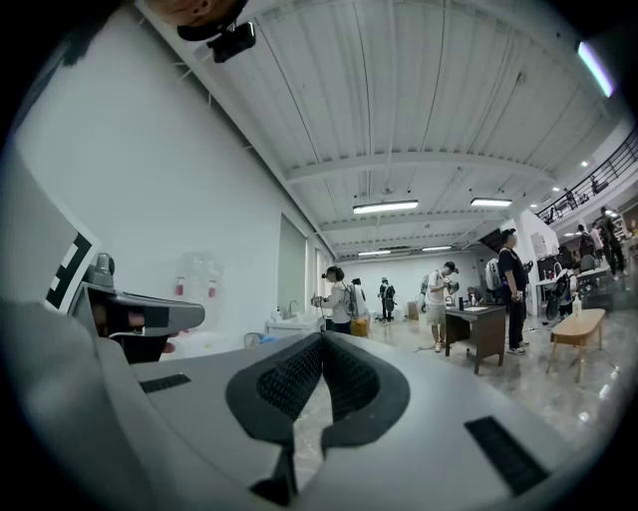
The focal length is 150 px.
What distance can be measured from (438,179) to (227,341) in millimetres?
3814

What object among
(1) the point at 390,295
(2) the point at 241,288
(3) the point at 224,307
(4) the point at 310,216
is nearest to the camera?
(3) the point at 224,307

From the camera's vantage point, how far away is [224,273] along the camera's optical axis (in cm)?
122.3

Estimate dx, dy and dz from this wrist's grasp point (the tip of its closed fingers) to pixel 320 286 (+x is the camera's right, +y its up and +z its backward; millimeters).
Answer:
(-95, -829, -4527)

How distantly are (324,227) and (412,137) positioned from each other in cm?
301.3

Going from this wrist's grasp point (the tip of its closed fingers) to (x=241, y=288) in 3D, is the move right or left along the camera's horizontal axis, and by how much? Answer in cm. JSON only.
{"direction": "left", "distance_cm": 82.8}

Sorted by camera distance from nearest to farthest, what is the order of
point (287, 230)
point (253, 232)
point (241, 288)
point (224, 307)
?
point (224, 307), point (241, 288), point (253, 232), point (287, 230)

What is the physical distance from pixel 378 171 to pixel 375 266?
3681mm

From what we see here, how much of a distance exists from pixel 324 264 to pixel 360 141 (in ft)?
12.18

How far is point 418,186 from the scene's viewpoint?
101.72 inches

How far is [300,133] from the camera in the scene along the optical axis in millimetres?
1596

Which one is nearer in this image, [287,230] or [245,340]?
[245,340]

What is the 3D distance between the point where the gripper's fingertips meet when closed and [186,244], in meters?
1.26

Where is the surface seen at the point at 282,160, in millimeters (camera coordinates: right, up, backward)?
(-623, 1488, -2015)

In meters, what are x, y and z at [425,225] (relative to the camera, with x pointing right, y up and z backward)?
(3.098, 1.024, -4.077)

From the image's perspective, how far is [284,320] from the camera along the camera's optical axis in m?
1.91

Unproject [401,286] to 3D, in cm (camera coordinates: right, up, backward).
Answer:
(276.3, -101.5, -502.3)

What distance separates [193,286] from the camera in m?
0.73

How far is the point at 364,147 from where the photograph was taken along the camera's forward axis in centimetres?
185.2

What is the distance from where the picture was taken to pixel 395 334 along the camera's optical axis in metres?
3.68

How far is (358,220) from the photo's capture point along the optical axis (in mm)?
4058

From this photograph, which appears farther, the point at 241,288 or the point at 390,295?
the point at 390,295

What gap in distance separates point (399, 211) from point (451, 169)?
5.474 feet

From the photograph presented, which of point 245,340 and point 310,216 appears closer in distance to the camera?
point 245,340

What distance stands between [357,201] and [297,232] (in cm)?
153.4

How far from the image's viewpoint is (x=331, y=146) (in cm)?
183.8

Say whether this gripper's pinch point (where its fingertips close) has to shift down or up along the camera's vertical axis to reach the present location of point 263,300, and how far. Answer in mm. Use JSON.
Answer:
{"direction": "down", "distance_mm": 469}
